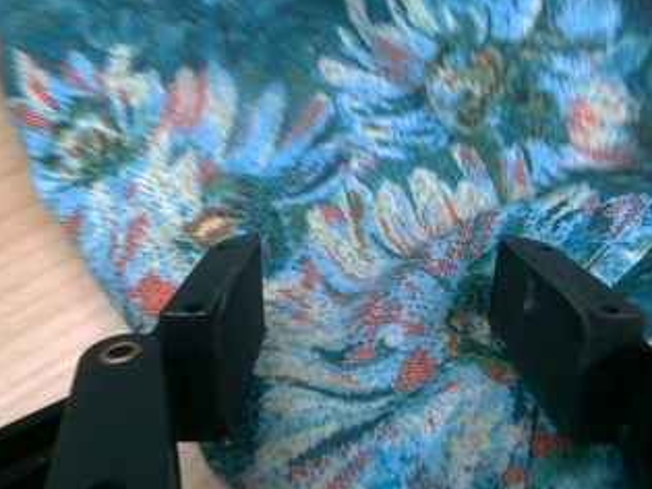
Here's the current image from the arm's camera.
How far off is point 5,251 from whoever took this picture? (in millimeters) 132 millimeters
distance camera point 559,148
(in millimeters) 115 millimeters
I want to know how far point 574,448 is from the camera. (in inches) 3.3 inches
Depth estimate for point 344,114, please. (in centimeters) 12.3 centimeters
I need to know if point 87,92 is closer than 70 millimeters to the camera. No
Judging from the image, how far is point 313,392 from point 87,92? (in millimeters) 97 millimeters
